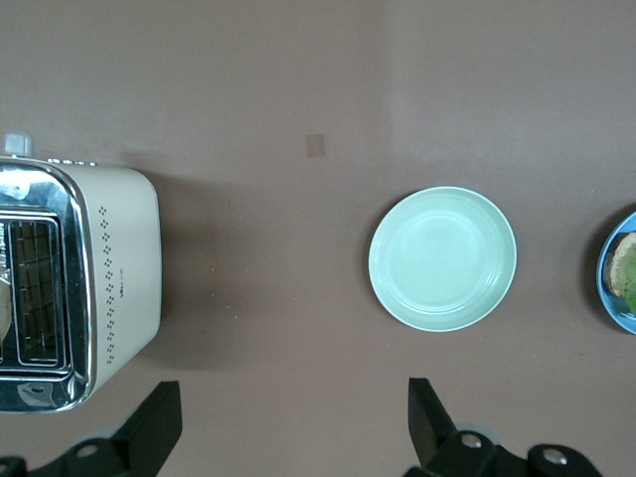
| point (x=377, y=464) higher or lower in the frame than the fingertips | Lower |
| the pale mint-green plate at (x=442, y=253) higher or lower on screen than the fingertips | Higher |
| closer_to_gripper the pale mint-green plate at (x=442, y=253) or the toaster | The toaster |
